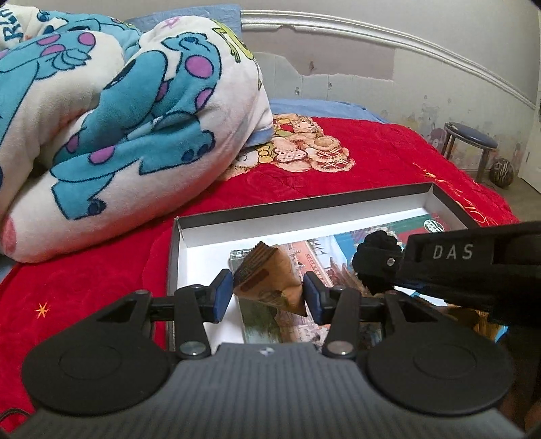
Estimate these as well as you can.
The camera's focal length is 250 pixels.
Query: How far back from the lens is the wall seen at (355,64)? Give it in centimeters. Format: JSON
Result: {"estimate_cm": 90.1}
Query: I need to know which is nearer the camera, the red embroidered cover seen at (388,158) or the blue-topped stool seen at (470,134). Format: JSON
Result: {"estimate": "red embroidered cover"}
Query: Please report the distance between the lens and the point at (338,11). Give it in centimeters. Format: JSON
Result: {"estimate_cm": 75.4}
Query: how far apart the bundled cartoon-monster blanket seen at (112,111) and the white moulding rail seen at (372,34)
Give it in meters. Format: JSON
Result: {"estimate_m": 1.106}
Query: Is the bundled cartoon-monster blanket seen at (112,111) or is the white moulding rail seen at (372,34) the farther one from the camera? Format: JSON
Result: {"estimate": "white moulding rail"}
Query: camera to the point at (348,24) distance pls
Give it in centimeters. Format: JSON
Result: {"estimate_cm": 78.9}
